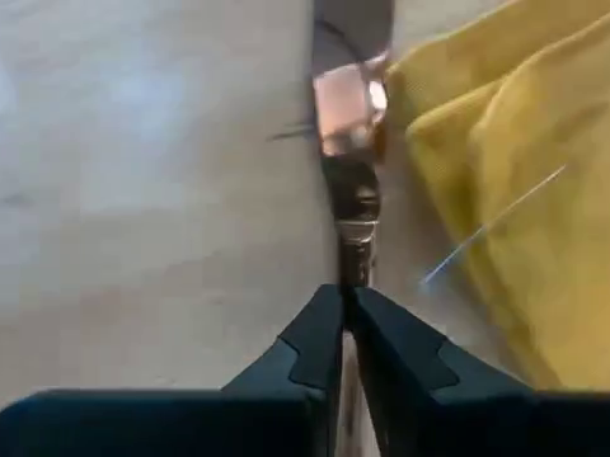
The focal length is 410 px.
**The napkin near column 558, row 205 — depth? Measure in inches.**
~3.9 in.

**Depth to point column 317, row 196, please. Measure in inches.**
~3.9 in.

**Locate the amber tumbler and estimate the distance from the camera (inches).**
No amber tumbler in this image.

